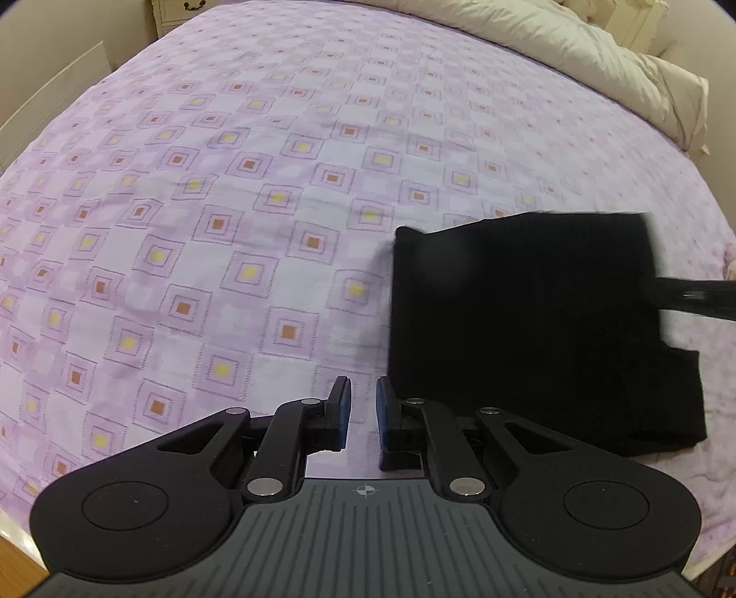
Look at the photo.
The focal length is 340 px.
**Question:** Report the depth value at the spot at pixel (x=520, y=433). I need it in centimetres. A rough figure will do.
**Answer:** 8 cm

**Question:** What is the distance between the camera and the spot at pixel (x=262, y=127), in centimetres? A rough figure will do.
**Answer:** 29 cm

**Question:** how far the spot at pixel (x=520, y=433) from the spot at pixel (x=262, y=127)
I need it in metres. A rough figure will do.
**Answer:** 0.34 m

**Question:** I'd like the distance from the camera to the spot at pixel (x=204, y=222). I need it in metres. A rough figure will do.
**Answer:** 0.23 m

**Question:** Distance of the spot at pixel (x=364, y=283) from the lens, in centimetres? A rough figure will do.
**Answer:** 23 cm

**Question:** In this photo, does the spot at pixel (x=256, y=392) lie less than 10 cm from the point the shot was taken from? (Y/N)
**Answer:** N

